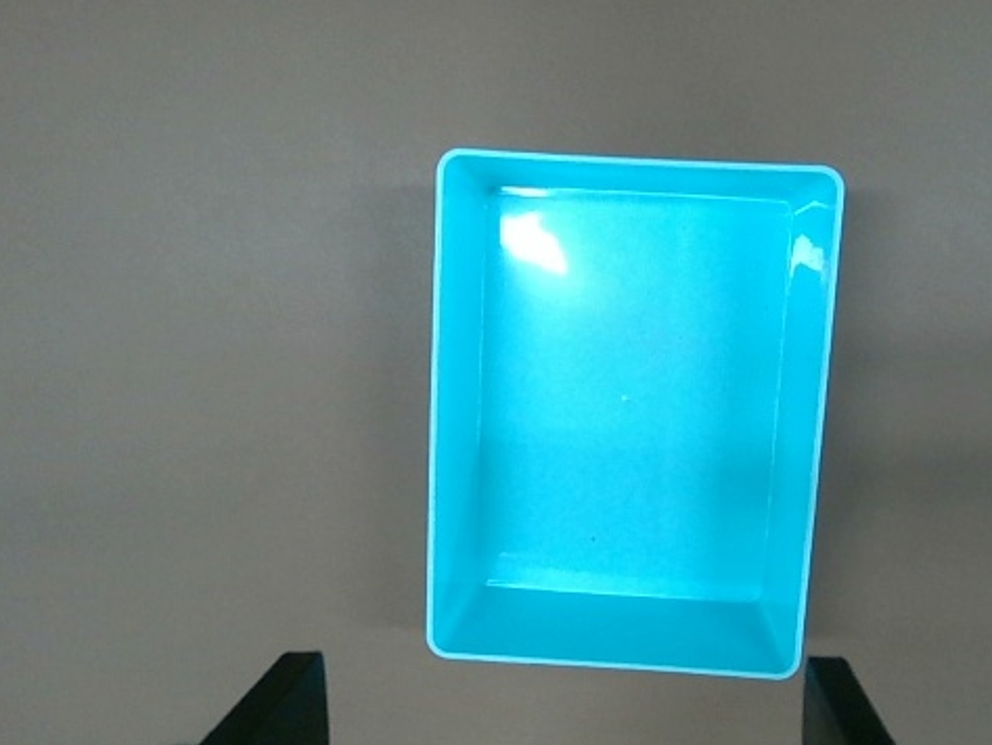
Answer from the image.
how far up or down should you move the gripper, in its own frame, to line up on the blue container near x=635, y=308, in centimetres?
up: 9 centimetres
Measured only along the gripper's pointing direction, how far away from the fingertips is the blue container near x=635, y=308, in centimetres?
43 centimetres
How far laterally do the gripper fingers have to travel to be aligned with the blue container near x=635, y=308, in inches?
right: 1 inch
